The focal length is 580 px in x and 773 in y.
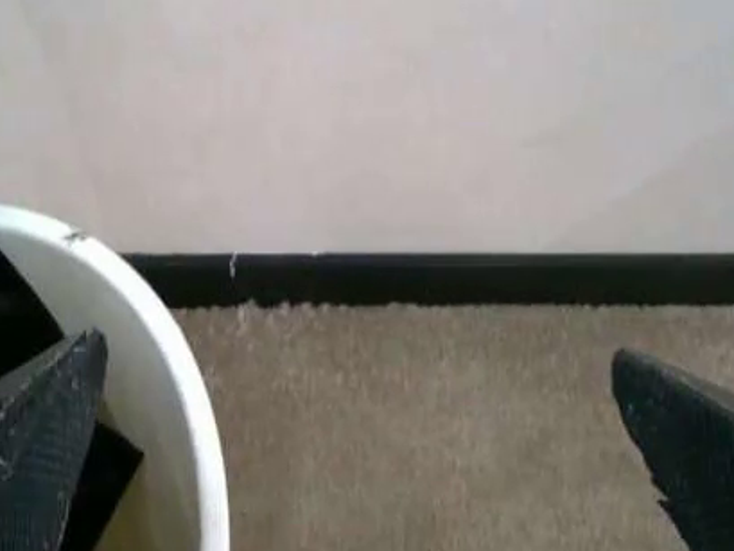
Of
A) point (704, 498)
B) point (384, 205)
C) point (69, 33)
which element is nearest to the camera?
point (704, 498)

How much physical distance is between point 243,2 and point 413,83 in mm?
135

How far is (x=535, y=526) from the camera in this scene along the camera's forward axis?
51.0cm

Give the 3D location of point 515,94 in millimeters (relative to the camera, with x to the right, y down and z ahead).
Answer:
(111, -103, 479)

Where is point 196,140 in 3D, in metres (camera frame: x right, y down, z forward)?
(-0.139, -0.081, 0.464)

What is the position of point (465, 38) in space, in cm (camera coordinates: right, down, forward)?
(6.8, -12.6, 44.4)

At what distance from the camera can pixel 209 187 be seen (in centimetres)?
49.4

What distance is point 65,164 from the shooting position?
18.03 inches

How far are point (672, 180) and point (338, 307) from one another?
30.6 cm

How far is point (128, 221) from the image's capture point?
1.653ft

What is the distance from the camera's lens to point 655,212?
57.6 cm

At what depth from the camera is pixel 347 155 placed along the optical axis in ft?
1.616

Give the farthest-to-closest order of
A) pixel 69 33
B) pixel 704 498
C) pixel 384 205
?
1. pixel 384 205
2. pixel 69 33
3. pixel 704 498

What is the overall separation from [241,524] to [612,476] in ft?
1.090

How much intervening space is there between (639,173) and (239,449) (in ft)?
1.286

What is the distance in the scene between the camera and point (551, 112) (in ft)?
1.618

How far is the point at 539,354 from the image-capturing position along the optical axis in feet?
1.981

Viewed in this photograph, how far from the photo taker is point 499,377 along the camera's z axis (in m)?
0.583

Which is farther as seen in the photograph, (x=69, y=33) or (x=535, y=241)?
(x=535, y=241)

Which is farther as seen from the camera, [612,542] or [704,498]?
[612,542]

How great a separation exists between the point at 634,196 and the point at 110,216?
1.527 ft

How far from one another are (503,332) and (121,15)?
1.359 ft
